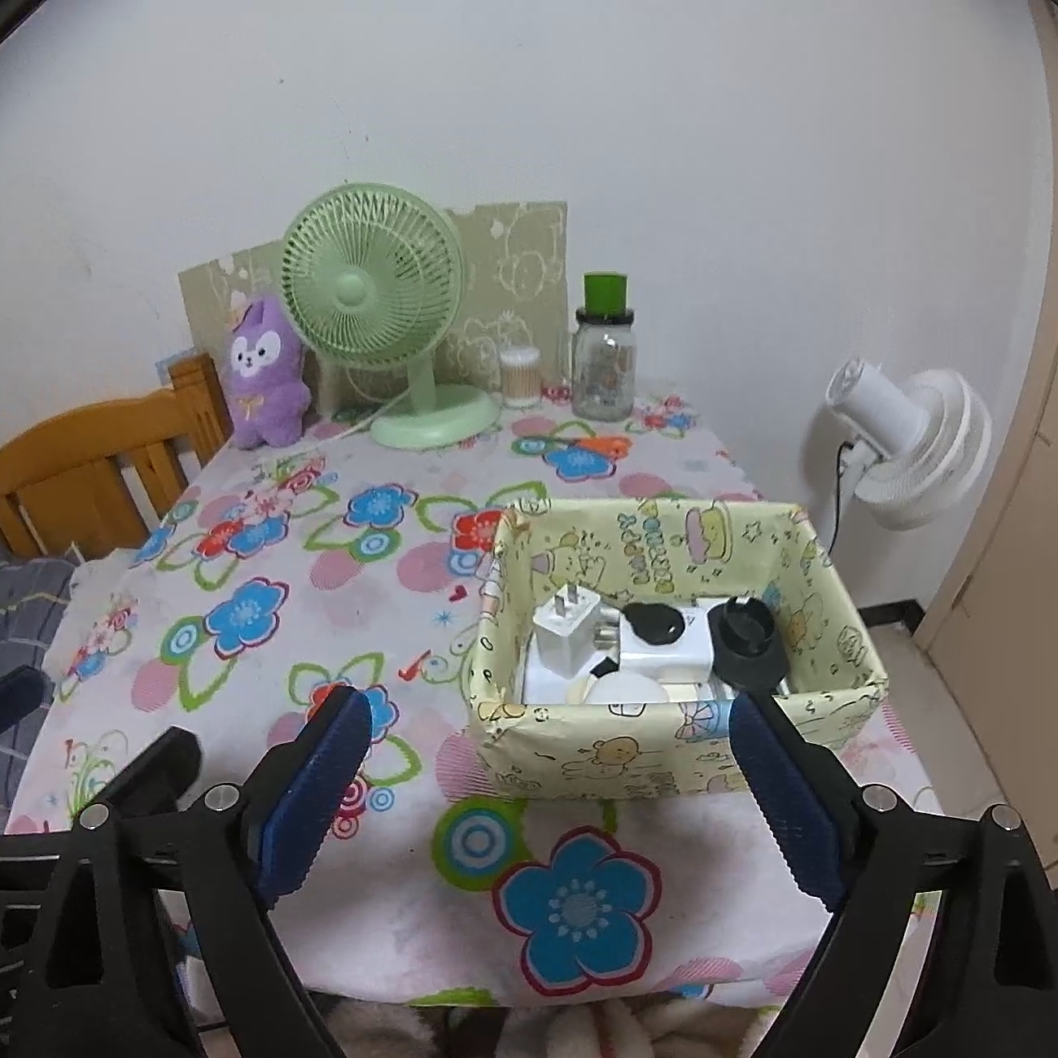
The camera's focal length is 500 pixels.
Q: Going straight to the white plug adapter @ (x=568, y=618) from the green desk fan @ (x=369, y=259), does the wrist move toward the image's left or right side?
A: right
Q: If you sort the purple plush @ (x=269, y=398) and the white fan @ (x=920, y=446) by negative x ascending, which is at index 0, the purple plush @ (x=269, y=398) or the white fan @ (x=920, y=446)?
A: the white fan
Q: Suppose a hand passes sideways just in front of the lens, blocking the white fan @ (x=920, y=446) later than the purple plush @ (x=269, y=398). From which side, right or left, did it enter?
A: left
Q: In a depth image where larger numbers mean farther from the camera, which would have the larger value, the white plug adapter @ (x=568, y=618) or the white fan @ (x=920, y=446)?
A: the white fan
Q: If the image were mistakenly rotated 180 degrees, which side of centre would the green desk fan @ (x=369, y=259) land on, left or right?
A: right
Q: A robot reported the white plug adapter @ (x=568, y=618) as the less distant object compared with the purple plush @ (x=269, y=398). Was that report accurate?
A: yes
